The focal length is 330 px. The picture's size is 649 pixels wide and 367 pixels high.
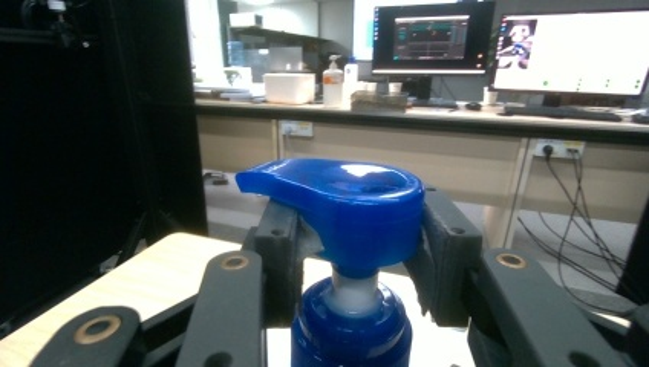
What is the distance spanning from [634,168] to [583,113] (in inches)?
12.22

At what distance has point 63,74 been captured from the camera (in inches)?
46.74

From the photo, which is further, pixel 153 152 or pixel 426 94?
pixel 426 94

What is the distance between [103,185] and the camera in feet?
4.53

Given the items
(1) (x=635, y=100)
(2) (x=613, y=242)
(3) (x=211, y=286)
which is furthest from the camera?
(2) (x=613, y=242)

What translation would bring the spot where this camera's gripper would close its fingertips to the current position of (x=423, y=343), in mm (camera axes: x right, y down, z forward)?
(118, 198, 311)

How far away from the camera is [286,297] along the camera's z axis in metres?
0.08

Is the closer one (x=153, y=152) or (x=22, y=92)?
(x=22, y=92)

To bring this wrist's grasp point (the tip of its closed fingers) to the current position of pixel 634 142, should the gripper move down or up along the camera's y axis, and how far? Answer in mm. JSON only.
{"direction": "up", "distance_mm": 119}

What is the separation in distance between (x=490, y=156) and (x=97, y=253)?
68.78 inches

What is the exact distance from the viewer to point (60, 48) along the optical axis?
1155 millimetres

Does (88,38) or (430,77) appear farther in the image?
(430,77)

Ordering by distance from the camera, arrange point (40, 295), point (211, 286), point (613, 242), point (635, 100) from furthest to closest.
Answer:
1. point (613, 242)
2. point (635, 100)
3. point (40, 295)
4. point (211, 286)

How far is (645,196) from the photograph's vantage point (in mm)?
1329

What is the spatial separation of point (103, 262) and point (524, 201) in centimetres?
187.3

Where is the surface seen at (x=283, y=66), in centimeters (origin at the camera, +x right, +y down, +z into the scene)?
(-60.1, -175.3, 497.5)

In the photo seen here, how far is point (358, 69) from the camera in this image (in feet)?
6.53

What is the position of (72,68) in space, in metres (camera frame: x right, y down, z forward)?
(-0.923, -0.425, 1.211)

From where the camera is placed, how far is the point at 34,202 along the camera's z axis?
1.16m

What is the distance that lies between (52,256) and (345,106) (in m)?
1.34

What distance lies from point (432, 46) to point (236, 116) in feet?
3.64

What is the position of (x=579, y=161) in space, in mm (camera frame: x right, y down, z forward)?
(1031, -90, 1333)

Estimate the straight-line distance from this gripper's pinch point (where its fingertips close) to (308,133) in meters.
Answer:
1.62

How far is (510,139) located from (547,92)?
0.38m

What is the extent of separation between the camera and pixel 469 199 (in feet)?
5.17

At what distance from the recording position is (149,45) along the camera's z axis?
127.9 cm

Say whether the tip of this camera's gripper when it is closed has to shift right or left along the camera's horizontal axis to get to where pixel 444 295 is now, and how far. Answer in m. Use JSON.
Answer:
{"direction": "right", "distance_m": 0.020}
